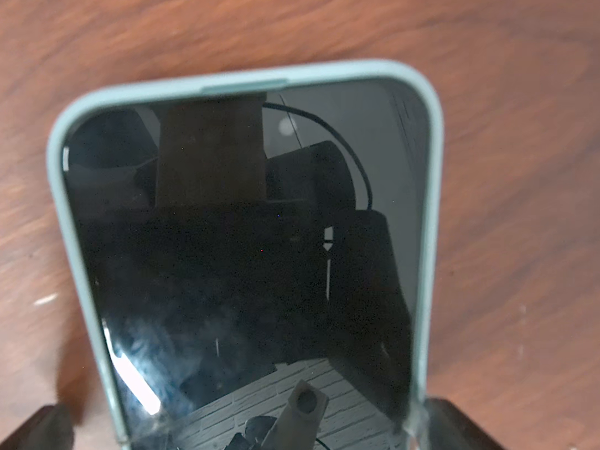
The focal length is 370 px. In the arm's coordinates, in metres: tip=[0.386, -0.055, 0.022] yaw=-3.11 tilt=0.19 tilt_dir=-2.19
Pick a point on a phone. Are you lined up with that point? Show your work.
Phone: at (247, 192)
Going straight down, the gripper lands at: (248, 412)
Error right in the image ≈ 0.000 m
Error up in the image ≈ 0.054 m
Image right, in the arm's axes = (cos(yaw), sin(yaw)) = (cos(-3.11), sin(-3.11)) = (-1.000, -0.032)
Image up, in the arm's axes = (-sin(yaw), cos(yaw)) = (0.032, -1.000)
Move = error right × image right + error up × image up = 0.000 × (-1.000, -0.032) + 0.054 × (0.032, -1.000) = (0.002, -0.054) m
Goal = tip + move = (0.386, -0.055) + (0.002, -0.054) = (0.388, -0.109) m
Distance to move = √(0.002² + (-0.054)²) = 0.054 m
Lined up (within 0.02 m)? 0.054 ≥ 0.02, so no
